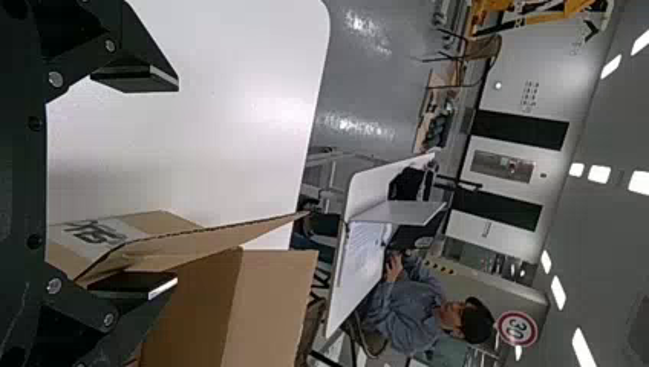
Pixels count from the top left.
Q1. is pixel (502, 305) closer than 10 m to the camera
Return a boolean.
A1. True

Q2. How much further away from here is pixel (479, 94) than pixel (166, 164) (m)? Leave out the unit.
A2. 8.52

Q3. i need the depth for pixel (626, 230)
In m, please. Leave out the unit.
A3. 4.18

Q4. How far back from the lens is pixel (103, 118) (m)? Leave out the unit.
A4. 0.26

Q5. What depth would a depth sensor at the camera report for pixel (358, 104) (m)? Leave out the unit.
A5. 2.73

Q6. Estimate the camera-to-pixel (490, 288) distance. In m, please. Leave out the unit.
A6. 7.10

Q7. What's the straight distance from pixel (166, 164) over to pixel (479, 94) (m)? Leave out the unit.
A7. 9.83

